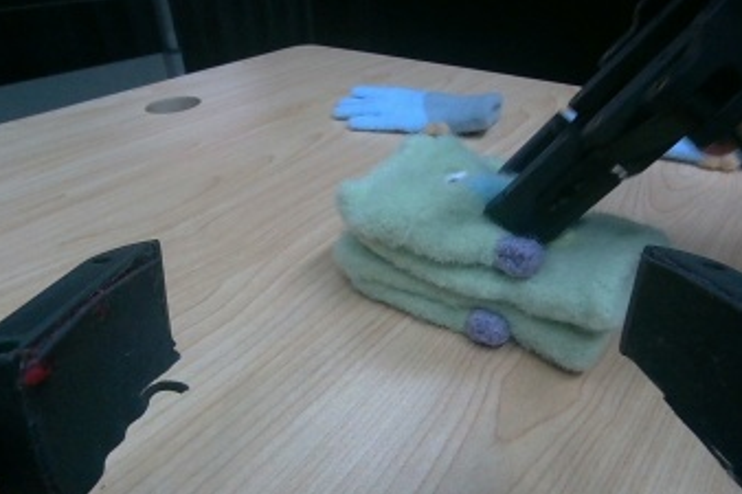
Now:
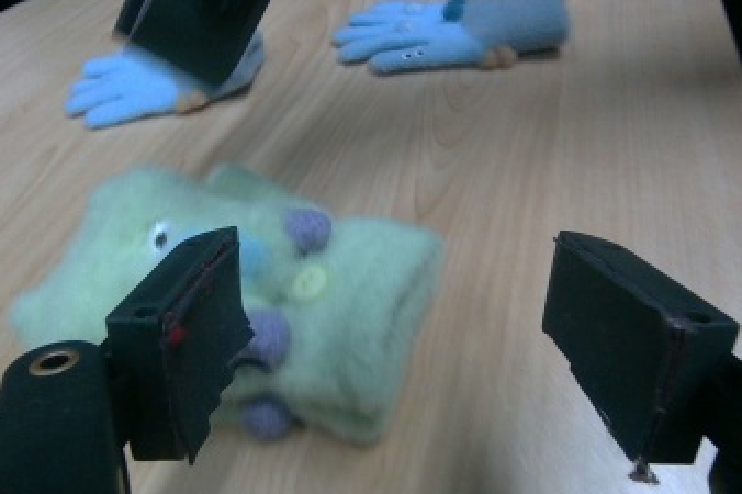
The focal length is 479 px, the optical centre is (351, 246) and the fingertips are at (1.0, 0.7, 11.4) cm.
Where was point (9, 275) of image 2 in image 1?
[283, 198]
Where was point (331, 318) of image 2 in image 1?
[578, 257]
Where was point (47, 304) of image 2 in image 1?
[376, 186]
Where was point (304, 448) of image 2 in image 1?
[512, 362]
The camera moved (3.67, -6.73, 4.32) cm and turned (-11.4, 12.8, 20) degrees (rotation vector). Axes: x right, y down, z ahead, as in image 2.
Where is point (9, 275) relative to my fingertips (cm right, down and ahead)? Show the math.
In image 1: (283, 198)
Lens distortion: small
Corrected for the turn = (283, 198) rotated by (11.4, -12.8, -20) degrees = (134, 143)
Parallax in y = 143 − 275 = -132 px
Pixels from centre = 143 − 246 = -103 px
Depth = (focal length × move down − pixels from centre × move ahead) ÷ parallax = (479 × (-6.73) − (-103) × 4.32) ÷ (-132) = (-3223.67 − (-444.96)) ÷ (-132) = -2778.71 ÷ (-132) = 21.1 cm
Right of the camera = (x − centre x) × depth ÷ focal length = (9 − 351) × 21.1 ÷ 479 = -15.1 cm
Down from the camera = (y − centre y) × depth ÷ focal length = (275 − 246) × 21.1 ÷ 479 = 1.3 cm
Offset = (right, down, depth) − fingertips = (-15.1, 1.3, 21.1) − (1.0, 0.7, 11.4) = (-16.1, 0.6, 9.7) cm
Would closing now pinch that exact spot? no
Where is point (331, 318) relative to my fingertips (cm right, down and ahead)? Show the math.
In image 1: (578, 257)
Lens distortion: small
Corrected for the turn = (578, 257) rotated by (11.4, -12.8, -20) degrees = (439, 108)
Parallax in y = 108 − 318 = -210 px
Pixels from centre = 108 − 246 = -138 px
Depth = (focal length × move down − pixels from centre × move ahead) ÷ parallax = (479 × (-6.73) − (-138) × 4.32) ÷ (-210) = (-3223.67 − (-596.16)) ÷ (-210) = -2627.51 ÷ (-210) = 12.5 cm
Right of the camera = (x − centre x) × depth ÷ focal length = (331 − 351) × 12.5 ÷ 479 = -0.5 cm
Down from the camera = (y − centre y) × depth ÷ focal length = (318 − 246) × 12.5 ÷ 479 = 1.9 cm
Offset = (right, down, depth) − fingertips = (-0.5, 1.9, 12.5) − (1.0, 0.7, 11.4) = (-1.5, 1.2, 1.1) cm
Would closing now pinch that exact spot? maybe
